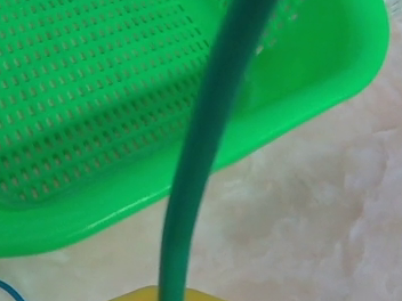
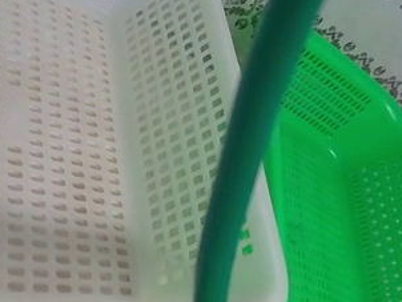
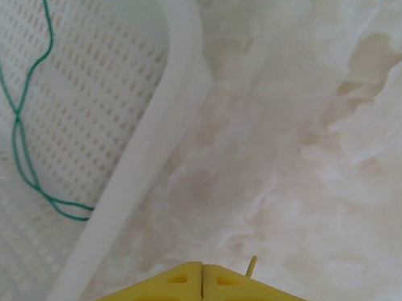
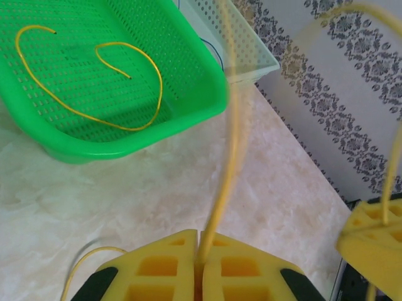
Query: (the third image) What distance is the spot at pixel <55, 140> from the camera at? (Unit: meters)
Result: 0.310m
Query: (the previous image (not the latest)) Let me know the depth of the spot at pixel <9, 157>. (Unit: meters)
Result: 0.330m
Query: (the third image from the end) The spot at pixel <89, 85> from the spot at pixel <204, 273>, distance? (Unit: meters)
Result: 0.399m
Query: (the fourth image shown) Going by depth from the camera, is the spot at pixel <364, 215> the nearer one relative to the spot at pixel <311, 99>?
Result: Yes
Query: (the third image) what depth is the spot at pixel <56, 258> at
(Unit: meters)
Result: 0.266m
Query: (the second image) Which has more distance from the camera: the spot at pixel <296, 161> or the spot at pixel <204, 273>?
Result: The spot at pixel <296, 161>
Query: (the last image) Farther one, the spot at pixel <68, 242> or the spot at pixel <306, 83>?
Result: The spot at pixel <306, 83>
